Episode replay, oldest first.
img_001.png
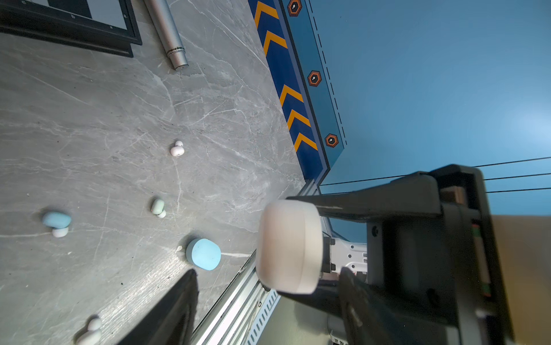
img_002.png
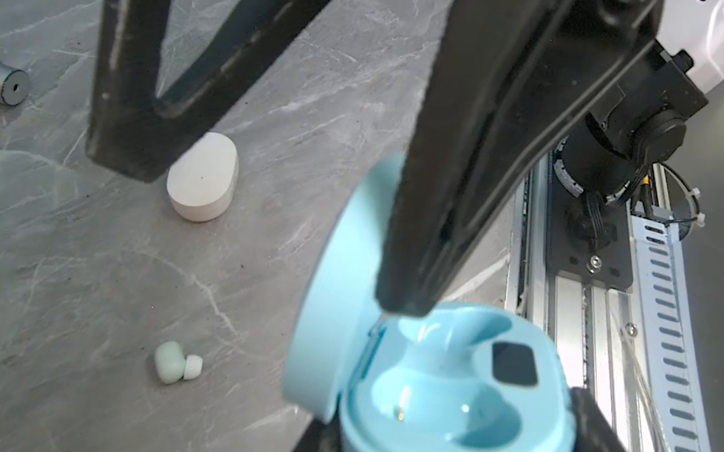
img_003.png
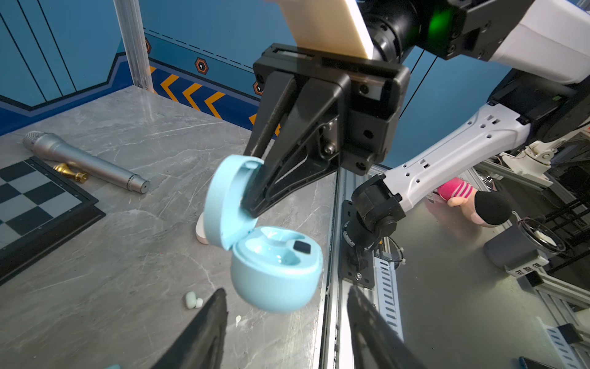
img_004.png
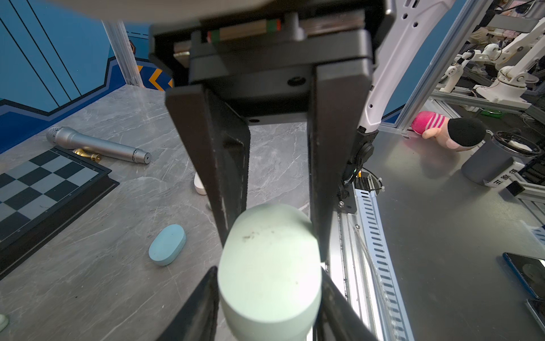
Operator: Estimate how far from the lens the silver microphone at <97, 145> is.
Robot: Looks like 43.3 cm.
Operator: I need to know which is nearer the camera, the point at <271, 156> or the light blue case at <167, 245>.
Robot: Should be the light blue case at <167, 245>.
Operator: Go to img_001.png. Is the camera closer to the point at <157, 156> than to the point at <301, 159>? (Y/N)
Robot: Y
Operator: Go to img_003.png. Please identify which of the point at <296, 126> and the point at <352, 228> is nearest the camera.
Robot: The point at <296, 126> is nearer.
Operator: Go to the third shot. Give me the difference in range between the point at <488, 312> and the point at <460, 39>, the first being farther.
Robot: Just about 27.0 cm.
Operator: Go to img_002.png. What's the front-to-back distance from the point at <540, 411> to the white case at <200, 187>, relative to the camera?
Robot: 28.0 cm, approximately.
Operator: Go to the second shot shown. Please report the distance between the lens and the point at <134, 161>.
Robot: The depth is 11.0 cm.
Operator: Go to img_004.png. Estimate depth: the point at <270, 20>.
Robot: It's 7.3 cm away.
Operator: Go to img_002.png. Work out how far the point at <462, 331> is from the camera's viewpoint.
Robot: About 9.7 cm.
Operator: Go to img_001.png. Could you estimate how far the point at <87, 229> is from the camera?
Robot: Looks like 23.1 cm.
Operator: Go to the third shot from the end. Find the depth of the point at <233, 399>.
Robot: It's 32.8 cm away.
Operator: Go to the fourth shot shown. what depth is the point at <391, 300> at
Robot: Around 30.1 cm.
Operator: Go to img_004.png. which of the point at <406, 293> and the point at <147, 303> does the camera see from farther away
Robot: The point at <406, 293> is the farther one.
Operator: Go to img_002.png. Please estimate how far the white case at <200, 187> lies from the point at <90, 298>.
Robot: Somewhere around 8.4 cm.
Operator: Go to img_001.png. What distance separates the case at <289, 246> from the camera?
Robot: 8.1 cm from the camera.
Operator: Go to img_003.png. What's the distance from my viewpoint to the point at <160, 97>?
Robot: Around 65.9 cm.
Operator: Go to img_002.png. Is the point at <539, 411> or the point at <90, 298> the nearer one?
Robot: That would be the point at <539, 411>.
